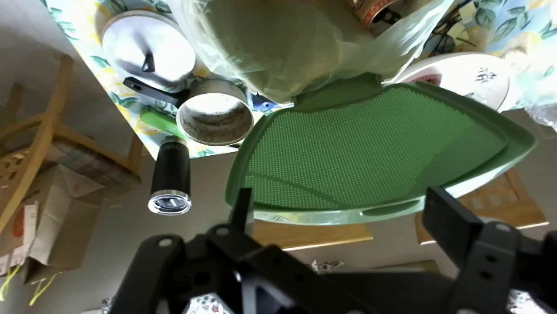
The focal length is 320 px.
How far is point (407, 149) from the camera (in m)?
0.325
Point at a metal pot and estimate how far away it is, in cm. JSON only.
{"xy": [213, 135], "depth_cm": 77.4}
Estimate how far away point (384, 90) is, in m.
0.397
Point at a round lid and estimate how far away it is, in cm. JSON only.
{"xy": [169, 52], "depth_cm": 57.9}
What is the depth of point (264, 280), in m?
0.086
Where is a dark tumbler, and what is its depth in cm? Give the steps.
Location: (171, 170)
Edge pixels: (169, 141), (169, 215)
Size in the image = 215 - 141 = 74 px
Actual size ≈ 17.7 cm
Distance = focal length * actual size / size in the image = 320 * 17.7 / 74 = 76.5 cm
